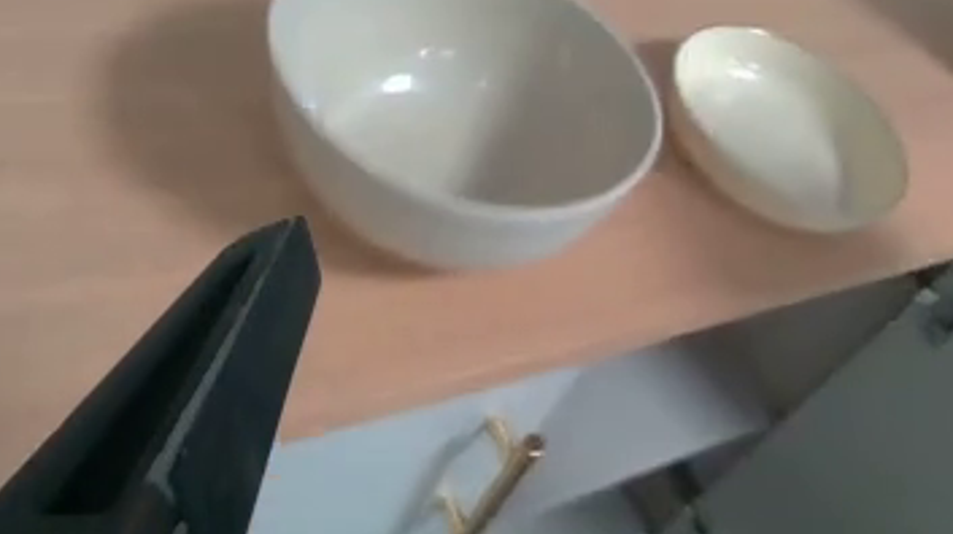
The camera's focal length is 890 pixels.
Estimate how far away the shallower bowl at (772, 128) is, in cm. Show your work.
True size ≈ 13.1 cm
Edges: (672, 61), (892, 208)
Size in pixels = √((892 - 672)² + (208 - 61)²) = 265 px
Distance = focal length · true size / size in pixels = 890 · 13.1 / 265 = 44.0 cm
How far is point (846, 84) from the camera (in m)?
0.492
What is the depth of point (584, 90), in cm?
34.8
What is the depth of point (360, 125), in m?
0.338
